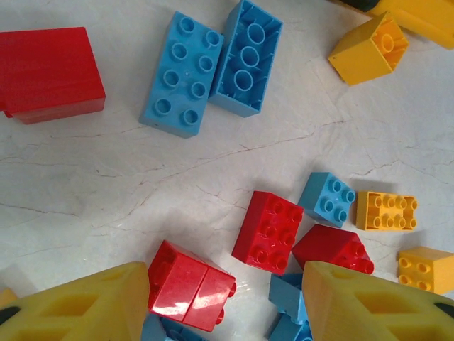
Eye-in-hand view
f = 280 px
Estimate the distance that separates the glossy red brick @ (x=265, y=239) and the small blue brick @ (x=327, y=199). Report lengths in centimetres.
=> 5.8 centimetres
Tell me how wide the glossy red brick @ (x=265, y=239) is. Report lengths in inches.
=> 1.4 inches
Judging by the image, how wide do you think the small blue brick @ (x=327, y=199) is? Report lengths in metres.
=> 0.037 metres
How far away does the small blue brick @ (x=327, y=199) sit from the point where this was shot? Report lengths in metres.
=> 0.201 metres
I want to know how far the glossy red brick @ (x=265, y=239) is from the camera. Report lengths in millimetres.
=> 179 millimetres
